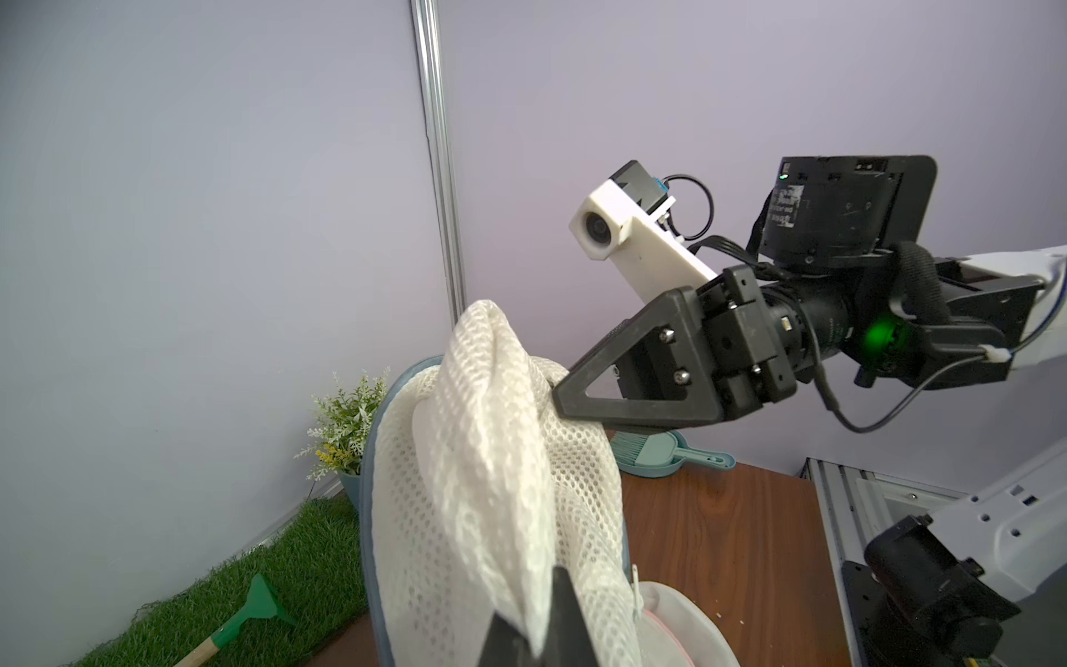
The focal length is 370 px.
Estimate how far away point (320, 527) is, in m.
0.53
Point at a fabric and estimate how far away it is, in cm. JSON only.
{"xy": [498, 494], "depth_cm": 8.4}
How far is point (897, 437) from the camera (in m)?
0.56
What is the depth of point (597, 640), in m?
0.10
